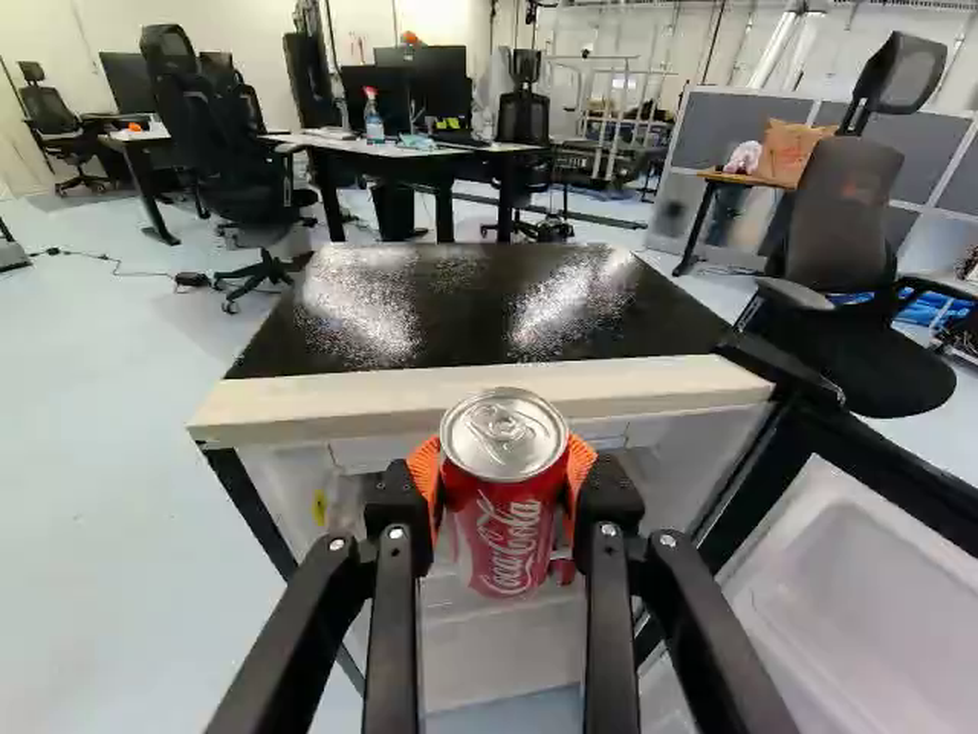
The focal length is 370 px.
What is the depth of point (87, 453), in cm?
117.4
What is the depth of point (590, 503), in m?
0.136
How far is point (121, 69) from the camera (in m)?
2.000
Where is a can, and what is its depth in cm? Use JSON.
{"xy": [505, 436], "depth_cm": 16.2}
